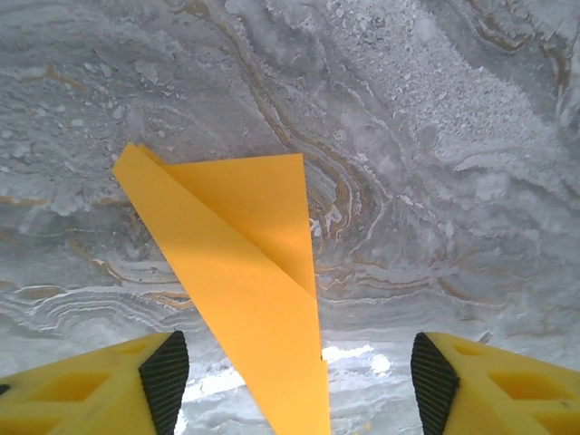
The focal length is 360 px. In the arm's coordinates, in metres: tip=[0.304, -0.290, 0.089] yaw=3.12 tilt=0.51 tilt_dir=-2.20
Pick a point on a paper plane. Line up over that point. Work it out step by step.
Paper plane: at (245, 272)
Where the gripper would land: (253, 294)
Offset right in the picture ~ -0.004 m
Offset up in the picture ~ 0.010 m
Picture right, in the arm's axes = (cos(yaw), sin(yaw)) = (cos(3.12), sin(3.12)) = (-1.000, 0.022)
Picture up, in the arm's axes = (-sin(yaw), cos(yaw)) = (-0.022, -1.000)
Move = offset right * picture right + offset up * picture up = -0.004 * (-1.000, 0.022) + 0.010 * (-0.022, -1.000) = (0.004, -0.010) m
New position = tip + move = (0.304, -0.290) + (0.004, -0.010) = (0.308, -0.300) m
Length of the move = sqrt(0.004**2 + (-0.010)**2) = 0.011 m
Lined up already (within 0.02 m)? 0.011 < 0.02, so yes
